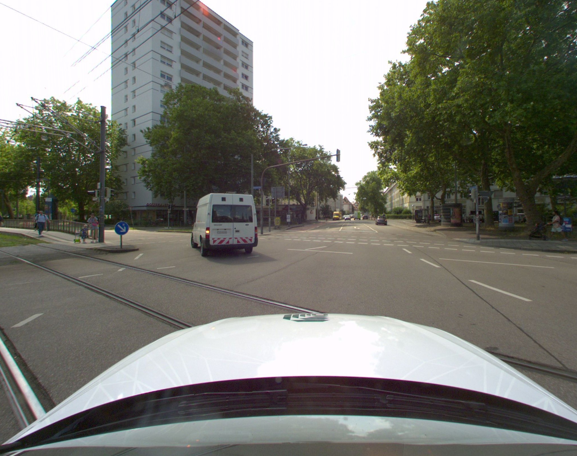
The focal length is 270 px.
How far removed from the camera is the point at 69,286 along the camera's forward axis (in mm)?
6501

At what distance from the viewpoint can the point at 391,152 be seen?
3039 cm

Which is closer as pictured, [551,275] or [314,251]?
[551,275]

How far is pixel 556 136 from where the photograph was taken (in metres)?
22.4

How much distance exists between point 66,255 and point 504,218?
29425 mm

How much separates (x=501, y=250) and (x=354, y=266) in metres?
7.76

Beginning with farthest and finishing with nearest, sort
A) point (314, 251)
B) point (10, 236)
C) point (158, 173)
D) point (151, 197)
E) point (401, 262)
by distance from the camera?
point (151, 197), point (158, 173), point (10, 236), point (314, 251), point (401, 262)

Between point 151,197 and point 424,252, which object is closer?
point 424,252

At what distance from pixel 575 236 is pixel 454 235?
6380 millimetres

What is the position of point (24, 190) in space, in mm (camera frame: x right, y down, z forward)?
(-42978, -6220, 46803)

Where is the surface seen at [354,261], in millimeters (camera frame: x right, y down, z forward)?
(2119, 1023, 8637)

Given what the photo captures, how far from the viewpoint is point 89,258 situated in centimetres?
1099

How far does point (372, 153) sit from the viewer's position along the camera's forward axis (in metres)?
32.7

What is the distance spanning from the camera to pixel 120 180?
56230mm

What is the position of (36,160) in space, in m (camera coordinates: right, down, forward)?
(-43.36, -11.68, 48.83)

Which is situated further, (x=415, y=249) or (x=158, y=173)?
(x=158, y=173)

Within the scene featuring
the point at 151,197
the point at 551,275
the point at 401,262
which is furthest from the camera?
the point at 151,197

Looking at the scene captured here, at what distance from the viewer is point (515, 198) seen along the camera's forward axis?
21.9 metres

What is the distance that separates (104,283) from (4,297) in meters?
1.59

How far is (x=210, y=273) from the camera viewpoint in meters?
7.41

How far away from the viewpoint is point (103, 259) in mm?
10471

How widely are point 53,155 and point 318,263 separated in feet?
172

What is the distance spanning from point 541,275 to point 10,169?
6138 cm
